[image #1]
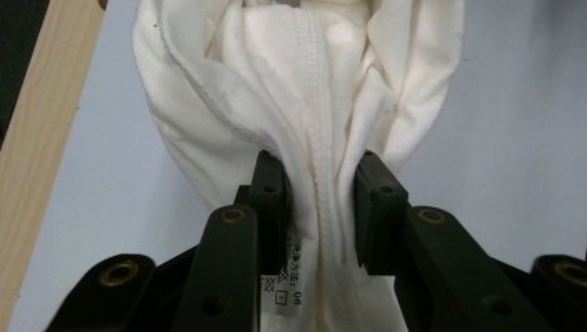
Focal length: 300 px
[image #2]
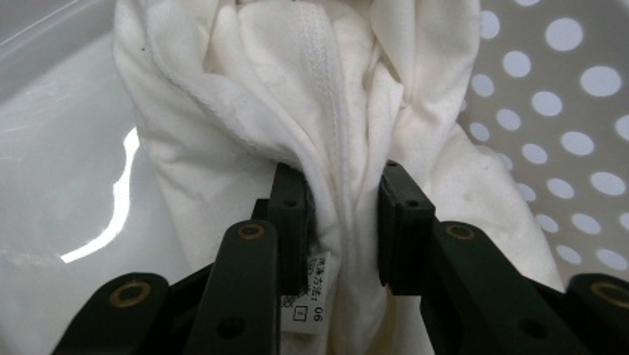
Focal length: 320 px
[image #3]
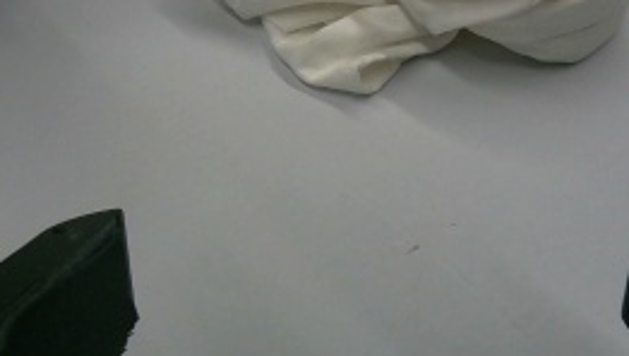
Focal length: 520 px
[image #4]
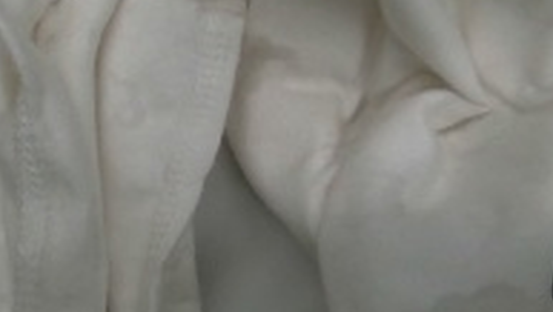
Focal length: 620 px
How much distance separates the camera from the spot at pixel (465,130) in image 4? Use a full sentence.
The spot at pixel (465,130) in image 4 appears at a camera distance of 131 mm.
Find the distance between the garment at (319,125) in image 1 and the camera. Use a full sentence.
The depth at the garment at (319,125) in image 1 is 96 mm.
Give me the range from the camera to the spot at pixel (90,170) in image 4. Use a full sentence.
Seen from the camera, the spot at pixel (90,170) in image 4 lies at a depth of 123 mm.
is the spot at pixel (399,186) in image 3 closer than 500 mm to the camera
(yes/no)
Yes
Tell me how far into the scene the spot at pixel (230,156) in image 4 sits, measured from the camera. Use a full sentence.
Relative to the camera, the spot at pixel (230,156) in image 4 sits at a depth of 155 mm.
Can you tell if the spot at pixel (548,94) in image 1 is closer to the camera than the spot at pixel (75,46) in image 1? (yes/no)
Yes
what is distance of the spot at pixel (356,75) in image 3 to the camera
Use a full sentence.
The camera is separated from the spot at pixel (356,75) in image 3 by 238 mm.
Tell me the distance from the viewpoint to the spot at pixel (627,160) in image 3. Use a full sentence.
From where the picture was taken, the spot at pixel (627,160) in image 3 is about 204 mm away.
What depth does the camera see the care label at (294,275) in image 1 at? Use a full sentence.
The range from the camera to the care label at (294,275) in image 1 is 87 mm.
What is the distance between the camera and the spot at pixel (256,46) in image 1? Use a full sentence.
Measured from the camera, the spot at pixel (256,46) in image 1 is 107 mm away.
